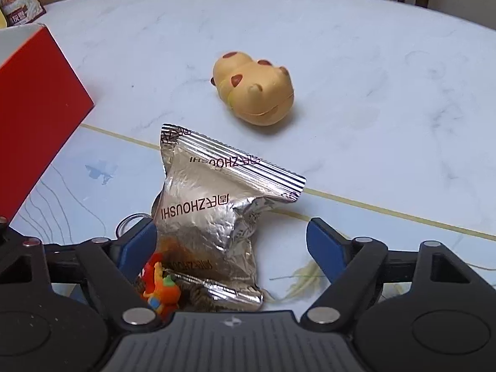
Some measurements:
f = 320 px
Question: At a 7 centimeters opening, is the yellow toy animal too wide for the gripper fingers?
Answer: No

Question: Assuming the crinkled silver foil snack bag located at (217, 189) stays put, should the yellow toy animal be carried down or up in the picture to reach it?
Answer: Down

